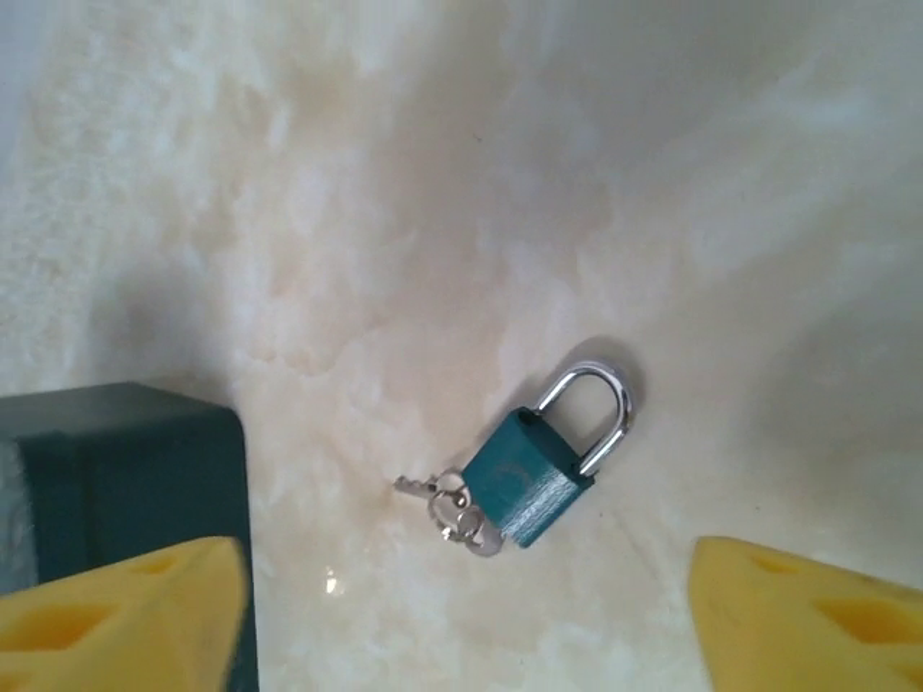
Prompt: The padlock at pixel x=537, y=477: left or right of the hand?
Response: Right

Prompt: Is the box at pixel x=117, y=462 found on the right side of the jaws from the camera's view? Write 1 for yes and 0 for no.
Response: 0

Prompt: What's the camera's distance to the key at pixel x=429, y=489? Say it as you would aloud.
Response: Sixteen centimetres

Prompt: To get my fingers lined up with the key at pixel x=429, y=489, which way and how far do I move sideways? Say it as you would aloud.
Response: Left: one centimetre

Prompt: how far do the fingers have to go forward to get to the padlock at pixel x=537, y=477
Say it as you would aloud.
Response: Three centimetres

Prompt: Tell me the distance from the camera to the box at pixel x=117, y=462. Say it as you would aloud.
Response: Nineteen centimetres

